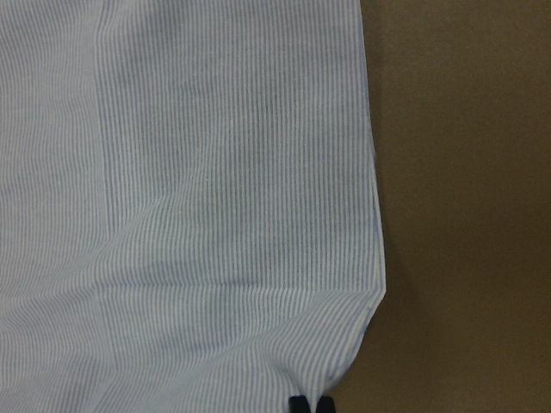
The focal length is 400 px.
Estimate the distance from the camera to the surface at (291, 78). Answer in a sentence.
Answer: Along the camera's viewing axis, the surface at (291, 78) is 21.5 cm out.
Quick one: depth of the surface at (195, 200)? Answer in a sentence.
Answer: From the look of it, the surface at (195, 200) is 22.1 cm from the camera.
How far is the surface at (124, 126) from where the picture was taken? Answer in a sentence.
Answer: The surface at (124, 126) sits 23.1 cm from the camera.
